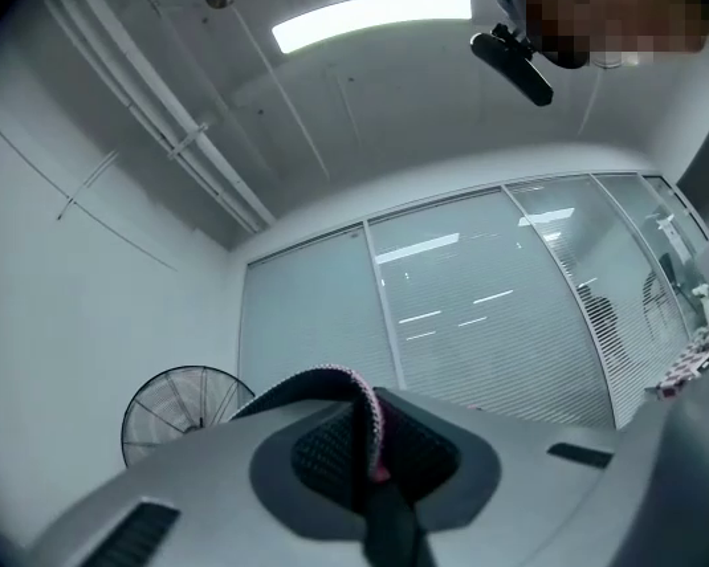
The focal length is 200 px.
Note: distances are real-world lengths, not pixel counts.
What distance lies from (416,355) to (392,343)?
13.1 centimetres

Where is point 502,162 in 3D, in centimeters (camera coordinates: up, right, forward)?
(100.7, 118.2, 126.0)

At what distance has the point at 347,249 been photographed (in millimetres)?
1304

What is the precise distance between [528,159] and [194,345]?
2853 mm

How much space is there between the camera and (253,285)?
141.5 centimetres

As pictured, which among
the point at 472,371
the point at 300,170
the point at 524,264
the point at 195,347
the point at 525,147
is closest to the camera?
the point at 472,371

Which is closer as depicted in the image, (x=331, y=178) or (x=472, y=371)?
(x=472, y=371)

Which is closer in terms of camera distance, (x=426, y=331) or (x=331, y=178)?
(x=426, y=331)

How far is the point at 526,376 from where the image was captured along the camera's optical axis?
67.6cm

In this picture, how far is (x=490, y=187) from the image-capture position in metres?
1.167

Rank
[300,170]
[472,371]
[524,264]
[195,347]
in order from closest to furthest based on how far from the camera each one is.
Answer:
[472,371]
[524,264]
[195,347]
[300,170]

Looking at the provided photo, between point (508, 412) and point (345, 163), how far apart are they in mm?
2174

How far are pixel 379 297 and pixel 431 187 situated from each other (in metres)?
0.913

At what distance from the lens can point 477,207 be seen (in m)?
1.155

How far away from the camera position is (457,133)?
156.4cm

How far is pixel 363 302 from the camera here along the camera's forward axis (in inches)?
43.36

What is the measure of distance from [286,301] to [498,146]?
2.180 meters

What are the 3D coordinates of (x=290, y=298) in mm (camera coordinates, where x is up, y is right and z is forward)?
(-96, -410, 1258)

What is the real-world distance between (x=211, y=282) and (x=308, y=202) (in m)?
1.010

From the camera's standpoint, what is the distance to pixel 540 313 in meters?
0.771

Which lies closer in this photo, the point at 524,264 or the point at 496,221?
the point at 524,264

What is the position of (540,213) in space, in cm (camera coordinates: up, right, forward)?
(47.7, 119.7, 98.2)

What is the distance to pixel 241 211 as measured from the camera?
4.790 feet
